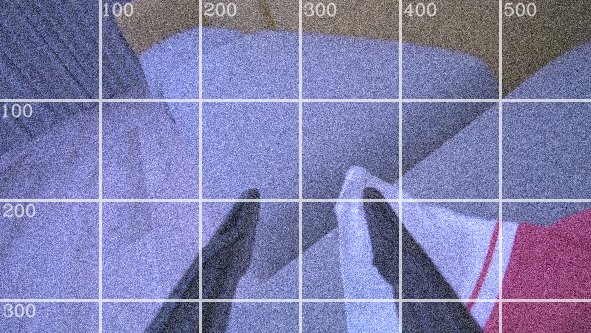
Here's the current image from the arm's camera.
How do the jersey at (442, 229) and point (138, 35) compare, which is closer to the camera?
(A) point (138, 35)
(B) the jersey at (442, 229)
(B)

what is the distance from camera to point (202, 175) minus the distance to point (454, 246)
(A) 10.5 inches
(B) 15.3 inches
(B)

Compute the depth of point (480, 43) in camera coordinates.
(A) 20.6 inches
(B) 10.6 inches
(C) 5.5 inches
(A)

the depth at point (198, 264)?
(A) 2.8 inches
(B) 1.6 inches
(A)

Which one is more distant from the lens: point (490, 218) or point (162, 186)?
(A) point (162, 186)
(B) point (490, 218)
(A)

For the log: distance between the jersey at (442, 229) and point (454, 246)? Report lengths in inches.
0.7 inches

